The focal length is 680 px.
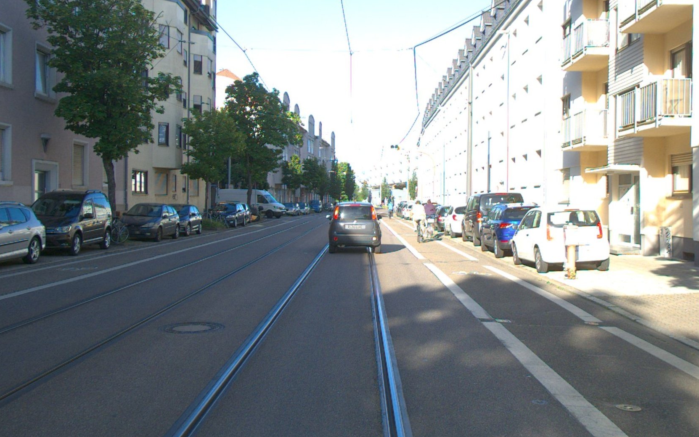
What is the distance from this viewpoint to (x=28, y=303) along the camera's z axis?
10.4 m

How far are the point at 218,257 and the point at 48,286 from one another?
21.3 ft

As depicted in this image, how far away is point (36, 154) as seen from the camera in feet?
83.3

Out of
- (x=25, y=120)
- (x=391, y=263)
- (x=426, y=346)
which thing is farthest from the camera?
(x=25, y=120)

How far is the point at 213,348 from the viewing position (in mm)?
7210

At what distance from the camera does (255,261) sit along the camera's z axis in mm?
17657

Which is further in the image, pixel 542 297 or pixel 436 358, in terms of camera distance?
pixel 542 297

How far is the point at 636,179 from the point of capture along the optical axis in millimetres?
19973

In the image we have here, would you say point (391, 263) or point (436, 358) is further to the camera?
point (391, 263)

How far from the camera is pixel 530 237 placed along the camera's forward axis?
53.9 feet

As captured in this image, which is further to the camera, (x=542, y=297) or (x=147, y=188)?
(x=147, y=188)

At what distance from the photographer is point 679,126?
16.9 metres

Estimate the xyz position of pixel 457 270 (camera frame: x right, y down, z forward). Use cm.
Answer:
(250, 113, 1562)

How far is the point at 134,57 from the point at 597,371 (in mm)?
21085

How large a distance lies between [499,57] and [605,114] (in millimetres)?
18089

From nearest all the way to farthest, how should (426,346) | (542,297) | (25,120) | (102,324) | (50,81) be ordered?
1. (426,346)
2. (102,324)
3. (542,297)
4. (25,120)
5. (50,81)

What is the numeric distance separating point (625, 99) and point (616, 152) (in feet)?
9.04

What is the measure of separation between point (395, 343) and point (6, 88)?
20584 mm

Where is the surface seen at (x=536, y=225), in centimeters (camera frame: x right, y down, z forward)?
(444, 17, 1602)

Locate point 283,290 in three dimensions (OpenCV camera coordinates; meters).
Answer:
(-1.15, 1.18, 11.92)

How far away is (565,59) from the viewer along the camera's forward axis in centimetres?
2376

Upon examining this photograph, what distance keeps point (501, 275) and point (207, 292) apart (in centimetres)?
649

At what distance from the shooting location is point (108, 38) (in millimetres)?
23851
